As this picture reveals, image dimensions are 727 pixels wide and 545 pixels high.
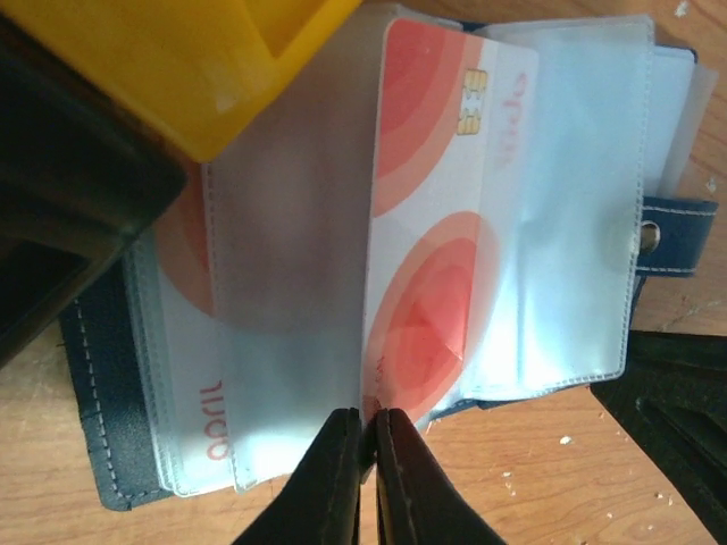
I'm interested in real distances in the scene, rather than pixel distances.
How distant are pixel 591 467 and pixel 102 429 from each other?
17.6 centimetres

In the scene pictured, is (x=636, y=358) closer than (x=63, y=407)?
No

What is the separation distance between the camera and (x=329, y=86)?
8.6 cm

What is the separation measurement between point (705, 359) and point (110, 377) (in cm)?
16.0

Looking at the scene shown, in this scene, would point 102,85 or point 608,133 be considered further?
point 608,133

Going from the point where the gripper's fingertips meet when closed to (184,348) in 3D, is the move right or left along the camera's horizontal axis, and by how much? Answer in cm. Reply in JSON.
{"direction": "left", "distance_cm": 3.8}

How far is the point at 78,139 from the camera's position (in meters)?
0.042

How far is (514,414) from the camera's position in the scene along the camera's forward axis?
148 millimetres

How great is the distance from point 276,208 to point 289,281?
0.052 ft

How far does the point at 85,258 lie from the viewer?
0.051 m

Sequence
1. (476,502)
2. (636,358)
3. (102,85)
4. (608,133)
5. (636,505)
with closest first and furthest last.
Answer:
(102,85)
(608,133)
(636,358)
(476,502)
(636,505)

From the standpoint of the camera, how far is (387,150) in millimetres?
87

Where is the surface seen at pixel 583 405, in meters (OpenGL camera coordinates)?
(0.082, -0.048, -0.161)

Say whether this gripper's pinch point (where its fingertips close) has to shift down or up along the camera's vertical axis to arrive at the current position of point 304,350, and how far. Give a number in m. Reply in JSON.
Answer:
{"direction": "up", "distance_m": 0.018}

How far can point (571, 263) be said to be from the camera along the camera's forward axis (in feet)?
0.381

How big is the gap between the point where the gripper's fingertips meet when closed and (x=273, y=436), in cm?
2.4

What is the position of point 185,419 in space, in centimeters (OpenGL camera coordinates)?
(-3.8, -3.2, -9.7)

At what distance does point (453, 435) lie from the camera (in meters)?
0.140

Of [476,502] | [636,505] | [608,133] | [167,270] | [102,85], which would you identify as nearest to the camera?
[102,85]

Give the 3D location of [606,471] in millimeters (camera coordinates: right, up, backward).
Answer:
(103, -83, -184)

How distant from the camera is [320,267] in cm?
9.7

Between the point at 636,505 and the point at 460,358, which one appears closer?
the point at 460,358

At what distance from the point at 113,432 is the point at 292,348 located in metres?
0.043

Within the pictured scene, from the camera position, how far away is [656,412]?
13.2 cm

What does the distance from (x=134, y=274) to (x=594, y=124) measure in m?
0.108

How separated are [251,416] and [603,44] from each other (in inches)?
4.62

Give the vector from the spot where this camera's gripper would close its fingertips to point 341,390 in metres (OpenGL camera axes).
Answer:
(-0.006, 0.008, -0.008)
